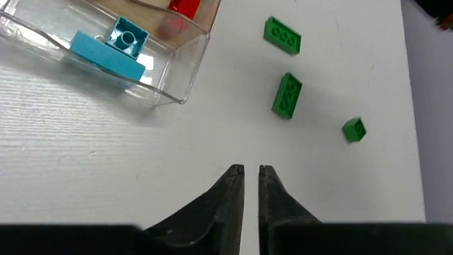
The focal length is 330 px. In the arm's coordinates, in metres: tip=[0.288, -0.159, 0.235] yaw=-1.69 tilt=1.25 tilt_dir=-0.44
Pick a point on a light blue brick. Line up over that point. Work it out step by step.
Light blue brick: at (90, 49)
Spot straight below the gripper: (96, 193)
Error right in the image ≈ -0.030 m
Error up in the image ≈ 0.121 m
Image right, in the arm's axes = (cos(yaw), sin(yaw)) = (cos(-1.69), sin(-1.69)) = (-0.119, -0.993)
Image up, in the arm's axes = (-sin(yaw), cos(yaw)) = (0.993, -0.119)
Move = error right × image right + error up × image up = -0.030 × (-0.119, -0.993) + 0.121 × (0.993, -0.119) = (0.124, 0.015) m
Goal = tip + move = (0.288, -0.159) + (0.124, 0.015) = (0.412, -0.144) m
Distance to move = √(0.124² + 0.015²) = 0.125 m
Lined up to begin with (within 0.02 m)? 0.125 ≥ 0.02, so no
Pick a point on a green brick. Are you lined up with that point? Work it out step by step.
Green brick: at (279, 35)
Spot straight below the gripper: (96, 193)
Error right in the image ≈ 0.218 m
Error up in the image ≈ 0.238 m
Image right, in the arm's axes = (cos(yaw), sin(yaw)) = (cos(-1.69), sin(-1.69)) = (-0.119, -0.993)
Image up, in the arm's axes = (-sin(yaw), cos(yaw)) = (0.993, -0.119)
Move = error right × image right + error up × image up = 0.218 × (-0.119, -0.993) + 0.238 × (0.993, -0.119) = (0.210, -0.245) m
Goal = tip + move = (0.288, -0.159) + (0.210, -0.245) = (0.498, -0.404) m
Distance to move = √(0.210² + (-0.245)²) = 0.323 m
Lined up (within 0.02 m)? 0.323 ≥ 0.02, so no
